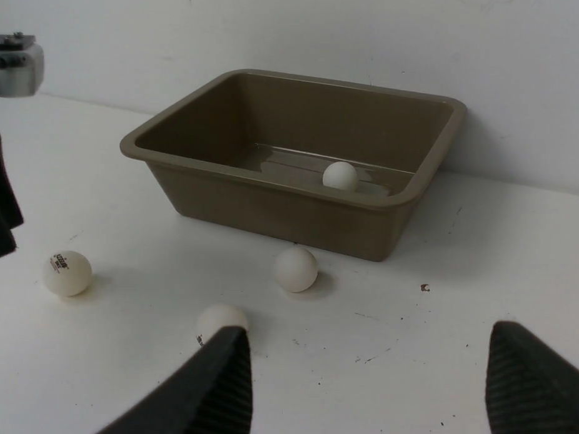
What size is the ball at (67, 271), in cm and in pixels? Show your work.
Real size ≈ 4.0 cm
Edge pixels: (67, 251), (67, 296)
Size in pixels = 296 - 251 = 45 px
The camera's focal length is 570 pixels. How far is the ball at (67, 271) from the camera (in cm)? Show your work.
Depth = focal length * real size / size in pixels = 570 * 4.0 / 45 = 50.7 cm
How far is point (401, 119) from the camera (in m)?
0.646
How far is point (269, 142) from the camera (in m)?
0.738
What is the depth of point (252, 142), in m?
0.742
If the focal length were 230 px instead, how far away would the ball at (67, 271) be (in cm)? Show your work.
Depth = focal length * real size / size in pixels = 230 * 4.0 / 45 = 20.4 cm
